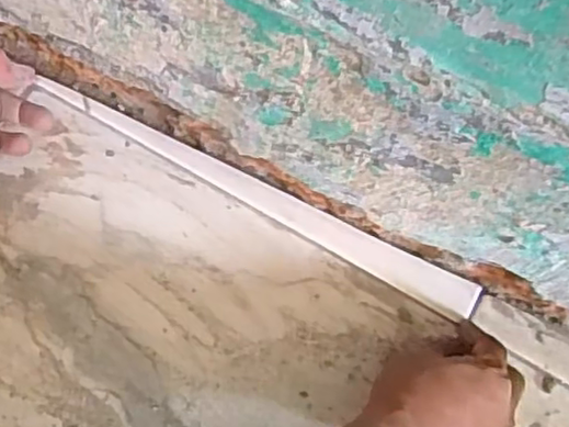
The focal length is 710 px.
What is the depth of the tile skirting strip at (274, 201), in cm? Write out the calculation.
Edges: (34, 85), (477, 308)
Physical size ≈ 40.5 cm
Size in the image = √((477 - 34)² + (308 - 85)²) = 496 px
Distance from the camera = focal length × physical size / size in the image = 710 × 40.5 / 496 = 58.0 cm
